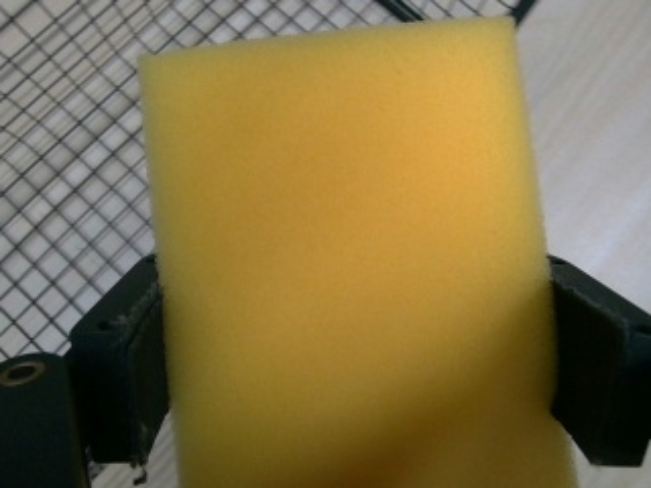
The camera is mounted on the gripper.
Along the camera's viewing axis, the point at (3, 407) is 5 cm out.
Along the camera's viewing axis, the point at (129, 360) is 6 cm out.
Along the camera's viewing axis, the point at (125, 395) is 6 cm out.
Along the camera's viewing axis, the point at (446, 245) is 7 cm out.
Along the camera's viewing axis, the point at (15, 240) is 21 cm out.
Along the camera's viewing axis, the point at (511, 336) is 8 cm out.
